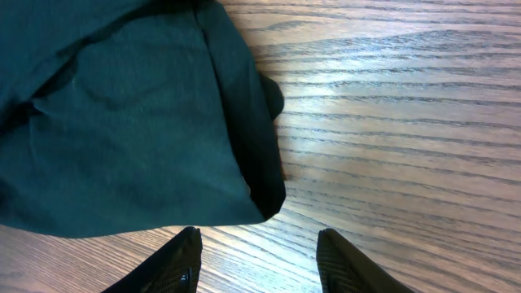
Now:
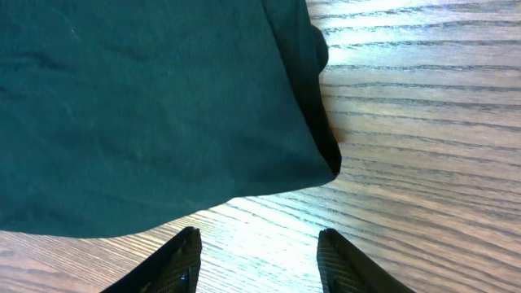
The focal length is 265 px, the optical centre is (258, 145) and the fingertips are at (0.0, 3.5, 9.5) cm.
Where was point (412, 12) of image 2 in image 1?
[414, 72]
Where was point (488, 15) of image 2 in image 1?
[482, 78]
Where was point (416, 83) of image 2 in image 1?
[418, 134]
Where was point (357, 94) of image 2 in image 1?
[363, 142]
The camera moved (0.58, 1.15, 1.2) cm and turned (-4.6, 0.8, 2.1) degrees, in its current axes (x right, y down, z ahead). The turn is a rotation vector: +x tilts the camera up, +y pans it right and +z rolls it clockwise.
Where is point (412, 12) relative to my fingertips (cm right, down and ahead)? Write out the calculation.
Same point in image 1: (414, 72)
Lens distortion: small
Corrected for the turn = (414, 72) rotated by (4.6, -0.8, -2.1) degrees = (410, 43)
Disparity in y = 43 - 12 = 31 px
Pixels from centre = 43 - 145 = -102 px
Depth = (focal length * move down - pixels from centre * move ahead) / disparity = (265 * 1.15 - (-102) * 1.2) / 31 = (304.75 - (-122.4)) / 31 = 427.15 / 31 = 13.8 cm
Right of the camera = (x - centre x) * depth / focal length = (412 - 258) * 13.8 / 265 = 8.0 cm
Down from the camera = (y - centre y) * depth / focal length = (12 - 145) * 13.8 / 265 = -6.9 cm
From the fingertips = (right, down, depth) - fingertips = (8.0, -6.9, 13.8) - (0.0, 3.5, 9.5) = (8.0, -10.4, 4.3) cm
Between the fingers? no
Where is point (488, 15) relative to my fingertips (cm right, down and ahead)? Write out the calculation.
Same point in image 1: (482, 78)
Lens distortion: small
Corrected for the turn = (482, 78) rotated by (4.6, -0.8, -2.1) degrees = (478, 47)
Disparity in y = 47 - 15 = 32 px
Pixels from centre = 47 - 145 = -98 px
Depth = (focal length * move down - pixels from centre * move ahead) / disparity = (265 * 1.15 - (-98) * 1.2) / 32 = (304.75 - (-117.6)) / 32 = 422.35 / 32 = 13.2 cm
Right of the camera ~ 11.6 cm
Down from the camera ~ -6.6 cm
From the fingertips = (right, down, depth) - fingertips = (11.6, -6.6, 13.2) - (0.0, 3.5, 9.5) = (11.6, -10.1, 3.7) cm
Between the fingers? no
